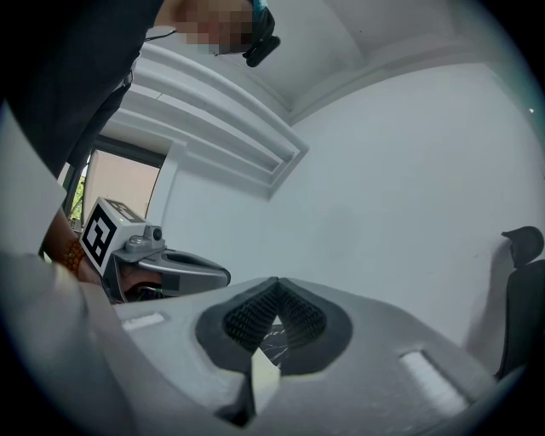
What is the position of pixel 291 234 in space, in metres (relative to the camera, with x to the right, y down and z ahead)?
(0.147, 0.161, 1.106)

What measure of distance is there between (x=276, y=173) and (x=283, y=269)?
1062 millimetres

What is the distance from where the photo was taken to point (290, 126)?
151.5cm

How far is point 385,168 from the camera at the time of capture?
0.653 m

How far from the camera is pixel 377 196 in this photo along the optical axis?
2.195ft

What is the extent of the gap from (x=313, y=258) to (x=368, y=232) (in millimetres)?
413

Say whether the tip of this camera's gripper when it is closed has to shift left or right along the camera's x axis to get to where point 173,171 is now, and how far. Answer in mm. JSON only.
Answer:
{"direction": "left", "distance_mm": 773}

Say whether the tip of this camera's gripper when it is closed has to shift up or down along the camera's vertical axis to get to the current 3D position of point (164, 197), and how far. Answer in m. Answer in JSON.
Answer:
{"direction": "up", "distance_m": 0.186}

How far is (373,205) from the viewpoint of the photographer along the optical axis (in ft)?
2.229

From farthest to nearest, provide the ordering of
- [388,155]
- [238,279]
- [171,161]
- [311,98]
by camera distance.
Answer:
[311,98], [238,279], [171,161], [388,155]

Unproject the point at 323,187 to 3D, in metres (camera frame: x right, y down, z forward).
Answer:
(0.386, -0.226, 0.982)

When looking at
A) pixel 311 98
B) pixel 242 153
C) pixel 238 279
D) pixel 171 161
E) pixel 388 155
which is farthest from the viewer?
pixel 311 98

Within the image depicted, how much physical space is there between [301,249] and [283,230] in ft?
0.841

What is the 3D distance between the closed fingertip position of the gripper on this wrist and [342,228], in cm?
83.0

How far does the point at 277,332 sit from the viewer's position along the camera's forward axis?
0.491 meters

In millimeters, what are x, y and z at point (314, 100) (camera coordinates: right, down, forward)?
(580, -1688, 1459)

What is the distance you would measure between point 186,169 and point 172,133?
0.355 m

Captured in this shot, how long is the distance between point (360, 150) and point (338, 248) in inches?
28.88

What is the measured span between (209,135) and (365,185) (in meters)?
1.394

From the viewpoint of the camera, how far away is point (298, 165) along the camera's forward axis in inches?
49.04

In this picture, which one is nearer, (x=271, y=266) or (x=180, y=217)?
(x=180, y=217)

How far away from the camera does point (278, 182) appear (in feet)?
4.675

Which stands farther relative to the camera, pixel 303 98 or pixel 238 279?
pixel 303 98

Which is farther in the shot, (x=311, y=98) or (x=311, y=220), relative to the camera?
(x=311, y=98)

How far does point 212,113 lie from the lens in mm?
805

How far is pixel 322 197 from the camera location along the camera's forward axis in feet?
3.174

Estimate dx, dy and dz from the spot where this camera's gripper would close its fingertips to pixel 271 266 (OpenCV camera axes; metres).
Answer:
(-0.026, 0.434, 1.081)
